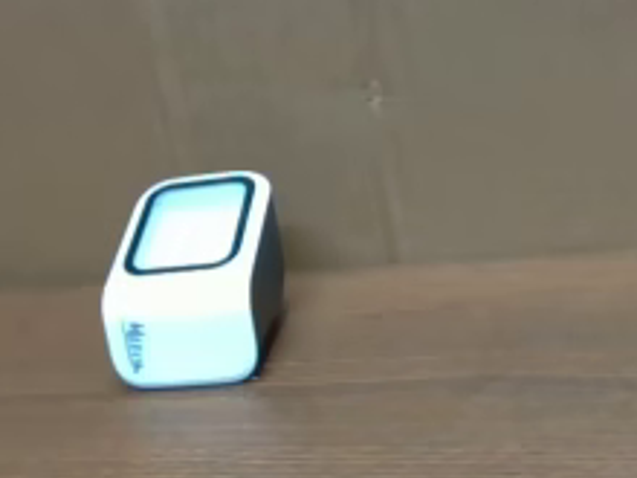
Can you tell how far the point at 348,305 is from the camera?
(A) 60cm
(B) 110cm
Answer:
(A)
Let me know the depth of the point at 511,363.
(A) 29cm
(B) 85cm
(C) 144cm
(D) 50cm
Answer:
(D)
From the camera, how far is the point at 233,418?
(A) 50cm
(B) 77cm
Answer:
(A)
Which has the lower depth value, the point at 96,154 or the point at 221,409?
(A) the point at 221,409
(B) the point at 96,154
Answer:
(A)
